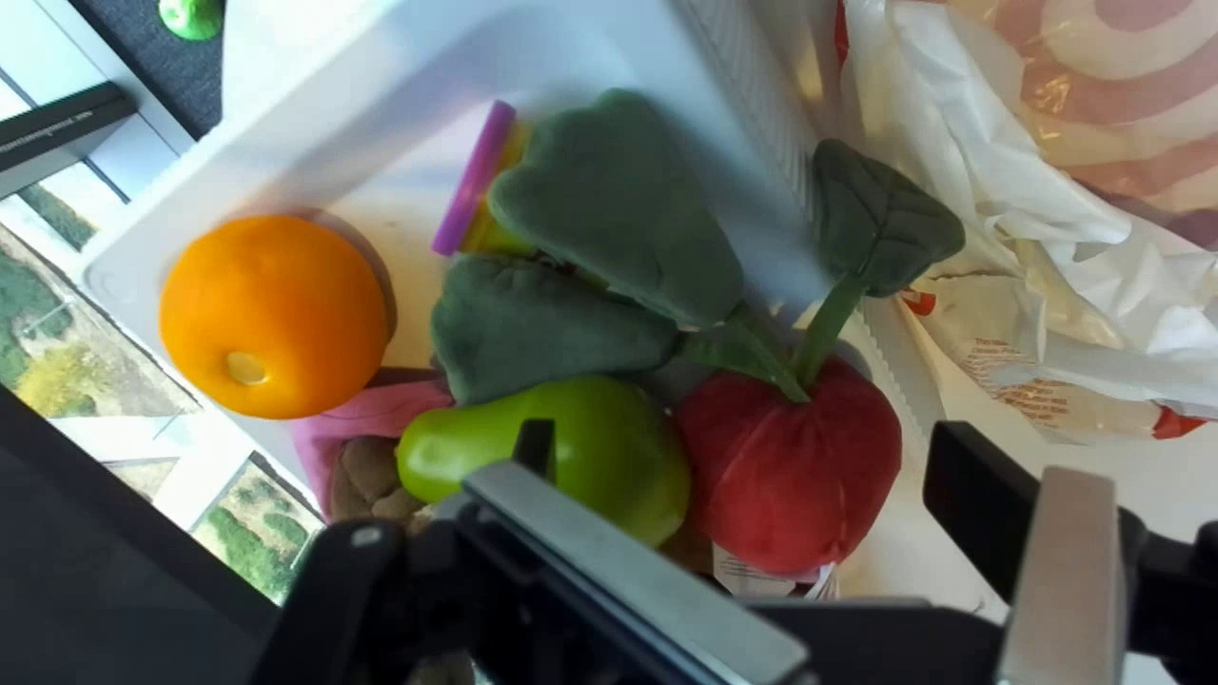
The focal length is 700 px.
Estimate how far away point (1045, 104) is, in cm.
34.0
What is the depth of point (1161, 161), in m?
0.347
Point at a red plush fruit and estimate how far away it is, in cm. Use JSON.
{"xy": [790, 466], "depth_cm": 20.7}
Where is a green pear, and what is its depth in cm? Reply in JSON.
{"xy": [572, 446], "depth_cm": 20.4}
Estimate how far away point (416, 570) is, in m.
0.104
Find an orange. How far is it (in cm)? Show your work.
Position in the image: (274, 317)
Edge pixels: (277, 214), (277, 420)
Span in the image = 420 − 214 = 206 px
True span ≈ 7.3 cm
Depth = focal length × true span / span in the image = 700 × 7.3 / 206 = 24.8 cm
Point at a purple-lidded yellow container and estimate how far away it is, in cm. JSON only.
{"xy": [481, 185], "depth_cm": 19.2}
